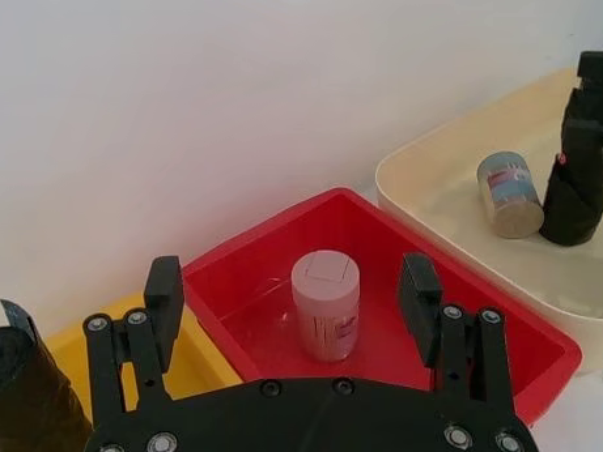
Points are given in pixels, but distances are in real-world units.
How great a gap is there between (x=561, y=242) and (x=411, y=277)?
0.404m

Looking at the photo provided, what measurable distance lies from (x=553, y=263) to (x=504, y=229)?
0.055 meters

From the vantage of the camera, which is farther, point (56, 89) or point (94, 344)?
point (56, 89)

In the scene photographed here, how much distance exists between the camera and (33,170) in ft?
1.166

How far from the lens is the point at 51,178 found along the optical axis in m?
0.367

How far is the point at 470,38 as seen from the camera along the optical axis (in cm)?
56.6

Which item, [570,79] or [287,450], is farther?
[570,79]

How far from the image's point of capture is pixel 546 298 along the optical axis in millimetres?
466

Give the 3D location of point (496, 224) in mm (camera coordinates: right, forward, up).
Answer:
(192, 514, 2)

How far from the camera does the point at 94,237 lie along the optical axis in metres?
0.411

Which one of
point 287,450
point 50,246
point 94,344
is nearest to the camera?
point 287,450

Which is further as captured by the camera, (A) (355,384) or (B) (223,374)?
(B) (223,374)

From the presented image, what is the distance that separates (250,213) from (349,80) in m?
0.159

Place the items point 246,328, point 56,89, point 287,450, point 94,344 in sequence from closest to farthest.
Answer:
point 287,450
point 94,344
point 56,89
point 246,328

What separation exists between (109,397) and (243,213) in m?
0.377

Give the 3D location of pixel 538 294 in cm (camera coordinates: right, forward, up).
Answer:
(21.4, 47.1, -6.2)

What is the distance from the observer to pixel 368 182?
1.918 ft

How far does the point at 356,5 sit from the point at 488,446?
0.425 metres

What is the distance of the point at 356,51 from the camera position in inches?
18.91

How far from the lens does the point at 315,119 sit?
1.618ft

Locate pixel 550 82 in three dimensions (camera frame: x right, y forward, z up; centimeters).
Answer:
(29.2, 60.8, 16.8)

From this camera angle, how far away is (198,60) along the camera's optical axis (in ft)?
1.280

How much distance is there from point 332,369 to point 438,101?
1.097 feet
